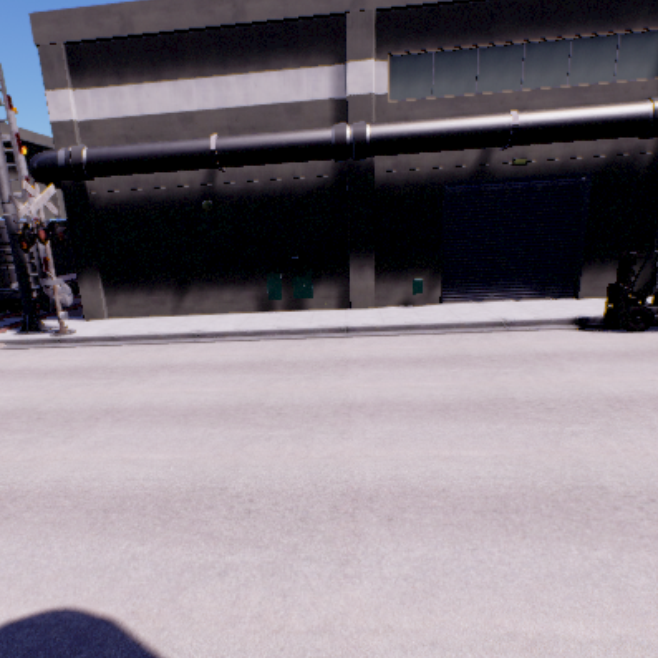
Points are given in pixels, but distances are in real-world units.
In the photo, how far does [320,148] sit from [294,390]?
10.5 meters

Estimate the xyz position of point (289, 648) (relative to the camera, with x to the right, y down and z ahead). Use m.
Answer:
(-0.34, 2.75, 4.20)

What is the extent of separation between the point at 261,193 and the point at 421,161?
235 inches

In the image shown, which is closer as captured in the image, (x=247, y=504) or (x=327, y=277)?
(x=247, y=504)

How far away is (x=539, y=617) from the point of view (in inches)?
182

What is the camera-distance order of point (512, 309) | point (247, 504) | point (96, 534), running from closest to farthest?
point (96, 534) → point (247, 504) → point (512, 309)

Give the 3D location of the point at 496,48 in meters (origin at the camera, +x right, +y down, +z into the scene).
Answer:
(5.52, -9.27, 20.09)

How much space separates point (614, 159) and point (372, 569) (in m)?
19.7

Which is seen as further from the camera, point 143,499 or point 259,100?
point 259,100

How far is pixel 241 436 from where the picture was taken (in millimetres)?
9058

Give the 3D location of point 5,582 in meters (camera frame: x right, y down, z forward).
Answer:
(-3.45, 2.70, 5.06)

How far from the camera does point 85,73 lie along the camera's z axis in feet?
66.1

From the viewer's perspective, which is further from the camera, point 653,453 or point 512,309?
point 512,309

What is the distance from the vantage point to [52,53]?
19.8 meters

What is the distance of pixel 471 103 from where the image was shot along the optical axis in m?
20.3

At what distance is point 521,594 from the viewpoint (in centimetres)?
494

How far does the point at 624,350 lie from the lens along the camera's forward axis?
47.0ft

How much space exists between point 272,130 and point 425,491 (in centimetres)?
1672

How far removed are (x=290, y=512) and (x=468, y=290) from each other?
16.7 meters

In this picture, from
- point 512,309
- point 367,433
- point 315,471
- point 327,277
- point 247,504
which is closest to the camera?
point 247,504

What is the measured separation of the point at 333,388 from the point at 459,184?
483 inches

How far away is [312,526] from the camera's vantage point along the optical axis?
6.14 m

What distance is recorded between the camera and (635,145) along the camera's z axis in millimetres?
20462
